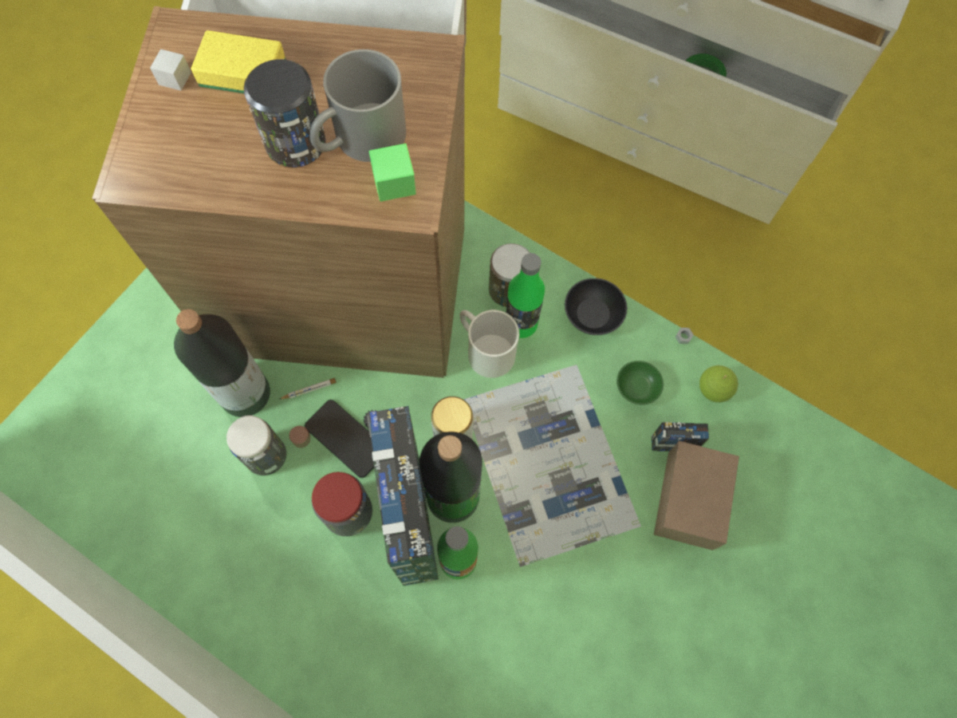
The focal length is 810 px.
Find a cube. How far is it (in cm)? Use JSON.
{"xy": [171, 69], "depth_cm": 99.2}
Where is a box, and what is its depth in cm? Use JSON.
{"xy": [677, 434], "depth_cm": 129.0}
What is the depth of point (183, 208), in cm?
95.6
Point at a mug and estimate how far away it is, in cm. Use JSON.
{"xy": [491, 341], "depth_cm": 143.1}
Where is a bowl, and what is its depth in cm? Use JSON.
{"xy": [639, 382], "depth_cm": 140.8}
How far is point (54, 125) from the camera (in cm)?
253.7
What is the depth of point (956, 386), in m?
2.27
